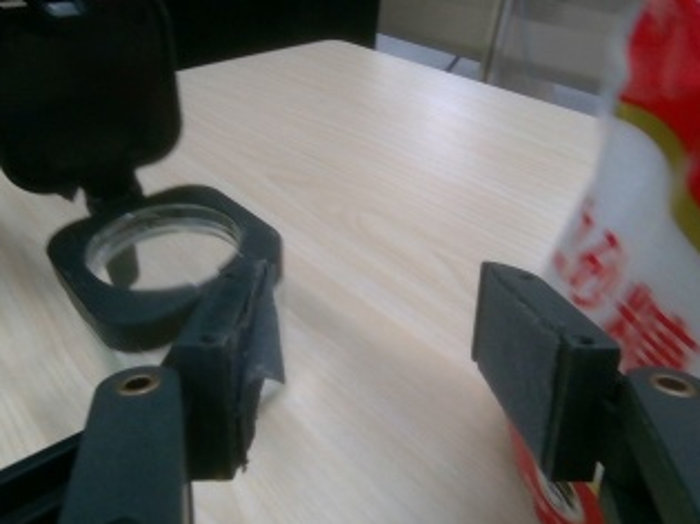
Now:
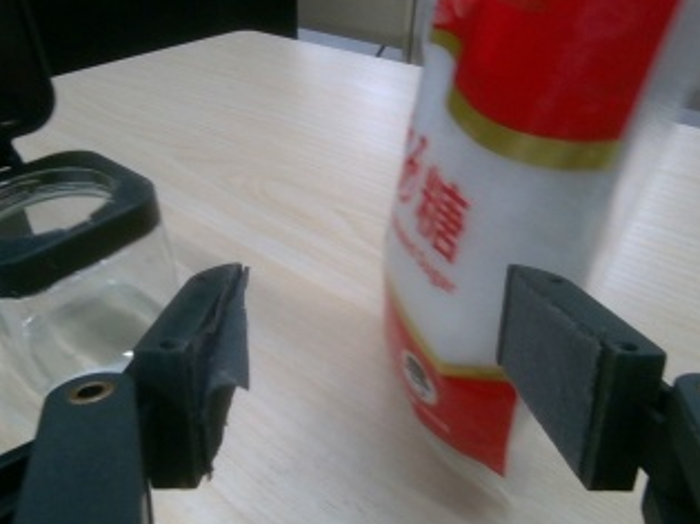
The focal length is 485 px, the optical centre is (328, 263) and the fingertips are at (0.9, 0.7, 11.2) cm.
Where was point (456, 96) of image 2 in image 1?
[691, 209]
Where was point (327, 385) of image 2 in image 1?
[432, 461]
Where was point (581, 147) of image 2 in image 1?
out of view
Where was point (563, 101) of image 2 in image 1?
out of view
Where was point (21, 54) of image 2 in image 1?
[153, 78]
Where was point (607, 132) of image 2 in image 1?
out of view
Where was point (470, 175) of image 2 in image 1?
out of view
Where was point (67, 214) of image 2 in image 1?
[188, 254]
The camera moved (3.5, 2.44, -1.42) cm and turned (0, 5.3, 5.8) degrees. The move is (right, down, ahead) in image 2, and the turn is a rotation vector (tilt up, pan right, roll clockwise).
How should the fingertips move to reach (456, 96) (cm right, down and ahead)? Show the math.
In image 1: (691, 209)
Lens distortion: small
Corrected for the turn = (691, 209) rotated by (0, -5.3, -5.8) degrees = (619, 180)
Parallax in x = 619 - 456 = 163 px
Pixels from centre = 619 - 328 = 291 px
Depth = (focal length × move right - pixels from centre × move ahead) / parallax = (485 × 3.5 - 291 × (-1.42)) / 163 = (1697.5 - (-413.22)) / 163 = 2110.72 / 163 = 12.9 cm
Right of the camera = (x - centre x) × depth / focal length = (456 - 328) × 12.9 / 485 = 3.4 cm
Down from the camera = (y - centre y) × depth / focal length = (96 - 263) × 12.9 / 485 = -4.4 cm
From the fingertips = (right, down, depth) - fingertips = (3.4, -4.4, 12.9) - (0.9, 0.7, 11.2) = (2.5, -5.1, 1.7) cm
Between the fingers? no
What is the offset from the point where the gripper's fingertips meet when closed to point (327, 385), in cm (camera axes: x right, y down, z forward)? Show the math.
In image 1: (432, 461)
Lens distortion: small
Corrected for the turn = (432, 461) rotated by (0, -5.3, -5.8) degrees = (405, 449)
Parallax in x = 405 - 327 = 78 px
Pixels from centre = 405 - 328 = 77 px
Depth = (focal length × move right - pixels from centre × move ahead) / parallax = (485 × 3.5 - 77 × (-1.42)) / 78 = (1697.5 - (-109.34)) / 78 = 1806.84 / 78 = 23.2 cm
Right of the camera = (x - centre x) × depth / focal length = (327 - 328) × 23.2 / 485 = 0.0 cm
Down from the camera = (y - centre y) × depth / focal length = (385 - 263) × 23.2 / 485 = 5.8 cm
From the fingertips = (right, down, depth) - fingertips = (0.0, 5.8, 23.2) - (0.9, 0.7, 11.2) = (-0.9, 5.1, 12.0) cm
Between the fingers? no
